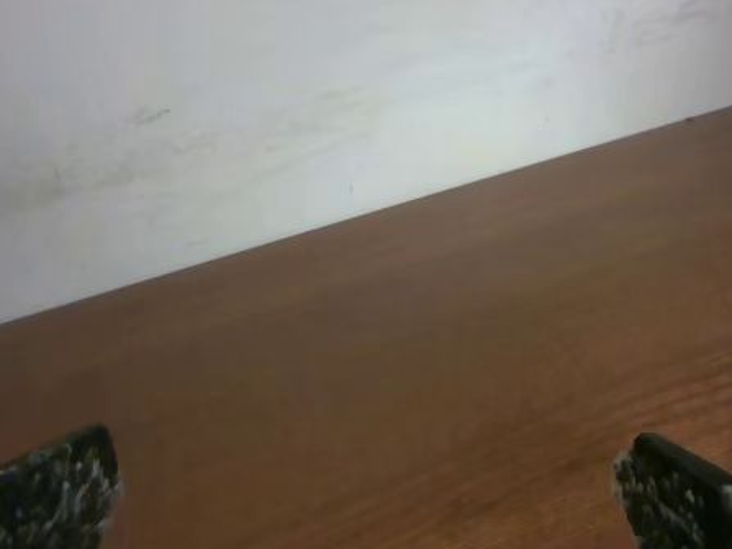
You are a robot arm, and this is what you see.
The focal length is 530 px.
Point (359,207) closer than 36 cm to the lens? no
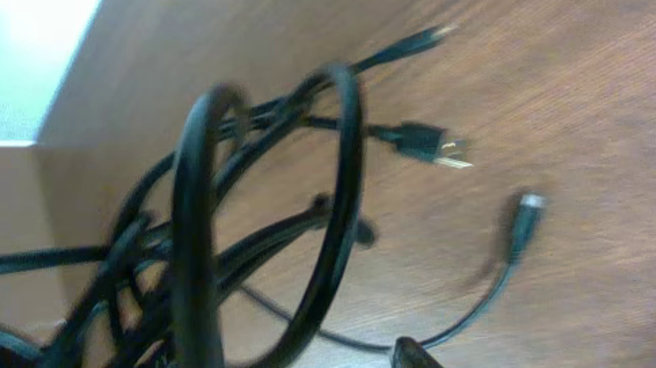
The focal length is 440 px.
Point (311,66) closer than 24 cm to the lens? no
